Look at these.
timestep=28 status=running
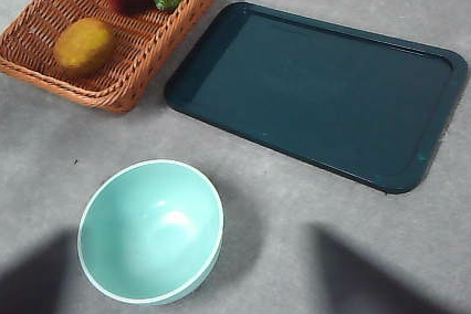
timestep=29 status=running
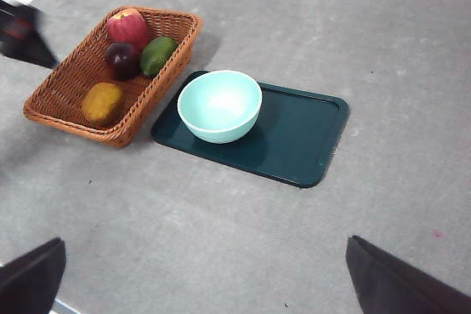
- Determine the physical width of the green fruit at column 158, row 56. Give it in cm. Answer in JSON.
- {"result_cm": 4.3}
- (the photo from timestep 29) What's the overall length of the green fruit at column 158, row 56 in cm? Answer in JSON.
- {"result_cm": 7.5}
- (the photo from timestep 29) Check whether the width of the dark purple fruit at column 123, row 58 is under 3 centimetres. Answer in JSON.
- {"result": false}
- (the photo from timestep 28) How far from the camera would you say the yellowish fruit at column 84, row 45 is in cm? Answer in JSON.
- {"result_cm": 53.6}
